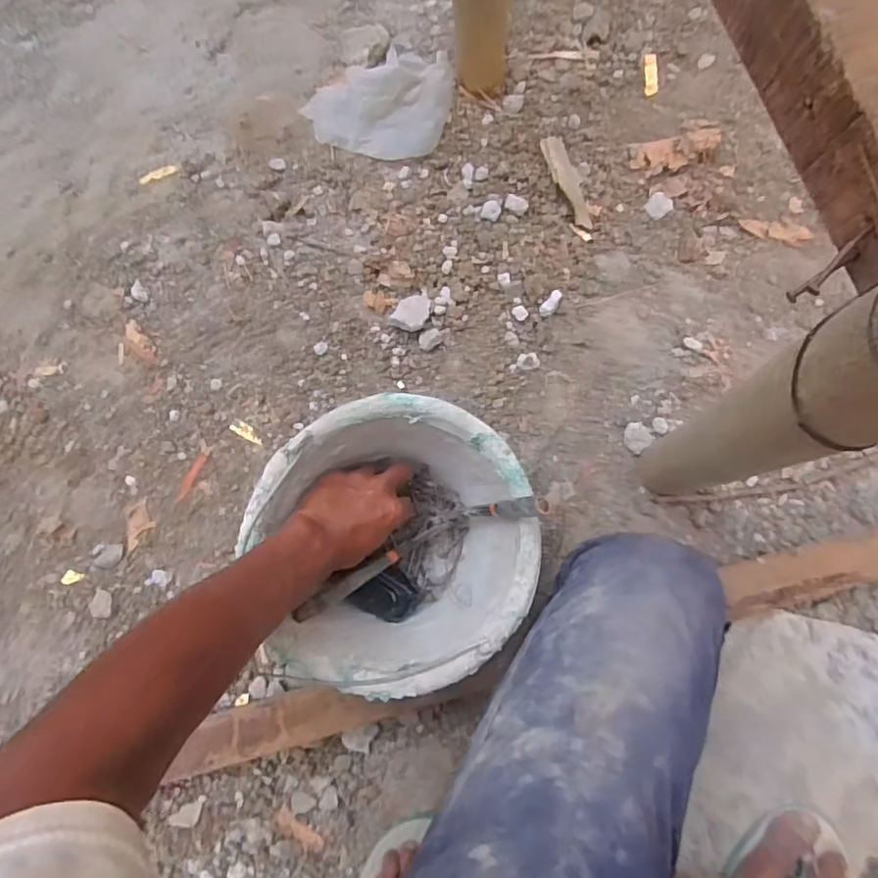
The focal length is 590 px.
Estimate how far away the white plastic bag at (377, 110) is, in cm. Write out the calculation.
Opposite edges: (301, 108), (451, 107)
Physical size ≈ 18.6 cm
Size in pixels = sqrt((451 - 301)^2 + (108 - 107)^2) = 150 px
Depth = focal length * physical size / size in pixels = 590 * 18.6 / 150 = 73.2 cm
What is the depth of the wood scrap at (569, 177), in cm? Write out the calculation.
Opposite edges: (546, 137), (591, 229)
Physical size ≈ 12.3 cm
Size in pixels = sqrt((591 - 546)^2 + (229 - 137)^2) = 102 px
Depth = focal length * physical size / size in pixels = 590 * 12.3 / 102 = 71.1 cm
